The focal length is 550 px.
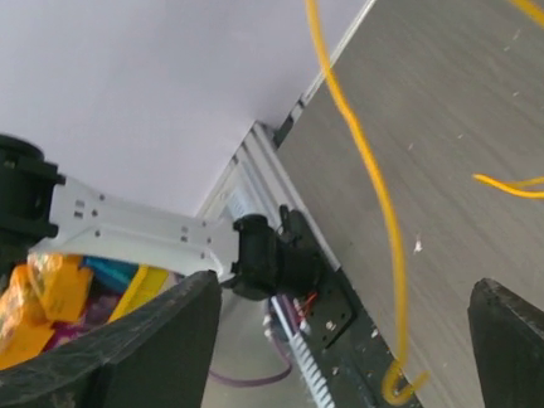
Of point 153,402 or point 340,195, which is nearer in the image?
point 153,402

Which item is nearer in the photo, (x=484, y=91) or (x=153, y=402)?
(x=153, y=402)

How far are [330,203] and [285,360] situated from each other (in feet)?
0.710

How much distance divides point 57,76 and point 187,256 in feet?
1.182

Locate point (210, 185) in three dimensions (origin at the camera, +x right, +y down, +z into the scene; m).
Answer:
(-0.101, -0.031, 0.976)

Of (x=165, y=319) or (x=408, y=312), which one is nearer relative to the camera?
(x=165, y=319)

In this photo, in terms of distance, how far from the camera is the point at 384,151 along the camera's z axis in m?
0.659

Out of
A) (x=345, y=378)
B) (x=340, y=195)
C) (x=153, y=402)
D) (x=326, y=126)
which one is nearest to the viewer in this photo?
(x=153, y=402)

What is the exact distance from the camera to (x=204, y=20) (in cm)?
78.5

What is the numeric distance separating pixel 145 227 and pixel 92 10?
1.134 ft

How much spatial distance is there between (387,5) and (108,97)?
0.410m

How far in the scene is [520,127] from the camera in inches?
20.10

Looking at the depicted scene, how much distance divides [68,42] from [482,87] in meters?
0.527

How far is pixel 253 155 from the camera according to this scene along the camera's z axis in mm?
905

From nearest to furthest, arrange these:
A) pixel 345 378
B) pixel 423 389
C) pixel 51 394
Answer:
1. pixel 51 394
2. pixel 423 389
3. pixel 345 378

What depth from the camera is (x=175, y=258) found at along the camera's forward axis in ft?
1.856

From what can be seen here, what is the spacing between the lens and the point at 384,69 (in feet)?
2.278

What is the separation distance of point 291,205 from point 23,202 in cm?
39.2

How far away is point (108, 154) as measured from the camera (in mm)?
876

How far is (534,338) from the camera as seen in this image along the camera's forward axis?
90mm

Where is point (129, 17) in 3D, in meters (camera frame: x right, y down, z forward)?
(-0.183, -0.245, 0.753)

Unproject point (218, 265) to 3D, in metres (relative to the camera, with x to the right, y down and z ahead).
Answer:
(-0.054, 0.065, 0.592)

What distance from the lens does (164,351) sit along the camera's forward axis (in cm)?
11.0
